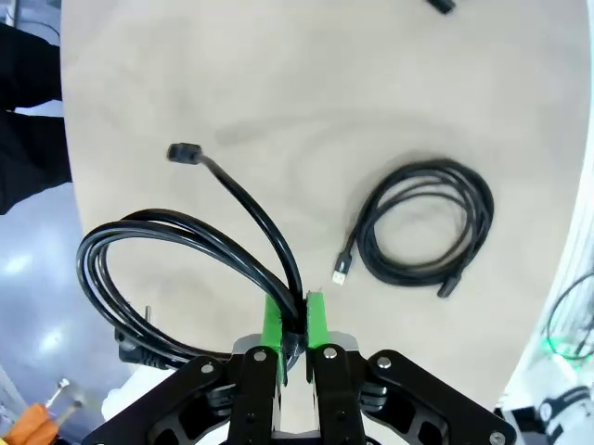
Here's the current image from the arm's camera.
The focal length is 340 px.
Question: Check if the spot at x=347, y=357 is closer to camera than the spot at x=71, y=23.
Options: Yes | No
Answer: Yes

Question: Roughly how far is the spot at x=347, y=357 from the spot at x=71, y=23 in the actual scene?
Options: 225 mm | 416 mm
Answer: 416 mm

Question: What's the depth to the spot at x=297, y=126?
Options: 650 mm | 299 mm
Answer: 299 mm

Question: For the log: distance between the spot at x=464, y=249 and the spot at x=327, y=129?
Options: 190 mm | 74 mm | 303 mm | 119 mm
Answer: 190 mm

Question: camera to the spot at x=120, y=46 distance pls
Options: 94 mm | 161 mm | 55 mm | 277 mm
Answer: 277 mm

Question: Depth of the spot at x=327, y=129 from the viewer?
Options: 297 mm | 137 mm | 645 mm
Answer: 297 mm

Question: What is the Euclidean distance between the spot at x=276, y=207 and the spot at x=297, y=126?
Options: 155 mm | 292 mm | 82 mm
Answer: 82 mm

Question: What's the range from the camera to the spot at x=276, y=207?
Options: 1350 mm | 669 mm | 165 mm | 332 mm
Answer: 332 mm

